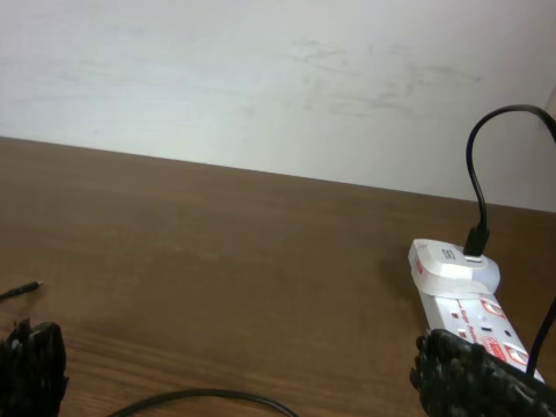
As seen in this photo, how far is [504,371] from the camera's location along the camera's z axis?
73 mm

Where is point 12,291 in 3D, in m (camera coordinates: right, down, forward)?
(-0.241, 0.075, 0.320)

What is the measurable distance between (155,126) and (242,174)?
0.549 feet

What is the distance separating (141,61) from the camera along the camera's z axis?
56.8 cm

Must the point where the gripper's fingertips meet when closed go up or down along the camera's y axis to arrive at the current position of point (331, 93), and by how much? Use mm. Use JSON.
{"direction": "up", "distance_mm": 207}

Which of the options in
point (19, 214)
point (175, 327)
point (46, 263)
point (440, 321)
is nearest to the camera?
point (175, 327)

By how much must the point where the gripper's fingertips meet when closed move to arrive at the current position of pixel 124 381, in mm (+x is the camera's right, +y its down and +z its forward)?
(-104, 92, 170)

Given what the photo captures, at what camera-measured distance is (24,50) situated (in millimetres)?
572

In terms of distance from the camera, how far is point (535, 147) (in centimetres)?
58.3

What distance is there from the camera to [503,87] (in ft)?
1.795

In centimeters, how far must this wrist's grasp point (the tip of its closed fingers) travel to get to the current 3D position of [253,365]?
21.8

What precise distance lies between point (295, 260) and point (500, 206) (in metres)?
0.391

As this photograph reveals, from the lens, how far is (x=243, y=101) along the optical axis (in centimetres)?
58.5

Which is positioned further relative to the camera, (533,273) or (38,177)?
(38,177)

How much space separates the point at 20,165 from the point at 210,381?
19.37 inches

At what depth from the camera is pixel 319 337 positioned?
1.079ft

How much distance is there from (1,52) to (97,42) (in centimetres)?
17.7

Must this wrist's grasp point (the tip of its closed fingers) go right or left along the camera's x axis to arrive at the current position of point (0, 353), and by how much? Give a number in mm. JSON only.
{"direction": "left", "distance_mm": 46}

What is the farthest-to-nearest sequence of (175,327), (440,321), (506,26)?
(506,26)
(440,321)
(175,327)

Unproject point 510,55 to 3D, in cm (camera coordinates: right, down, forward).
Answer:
(31.0, -20.6, 52.7)

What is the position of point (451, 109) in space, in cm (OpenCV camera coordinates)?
(25.0, -14.4, 56.6)

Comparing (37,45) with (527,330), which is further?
(37,45)

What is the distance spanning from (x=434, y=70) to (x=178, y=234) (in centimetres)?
41.8

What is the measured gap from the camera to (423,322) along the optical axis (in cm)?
36.3

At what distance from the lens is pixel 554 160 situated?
23.23 inches

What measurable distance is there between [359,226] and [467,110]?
0.241 meters
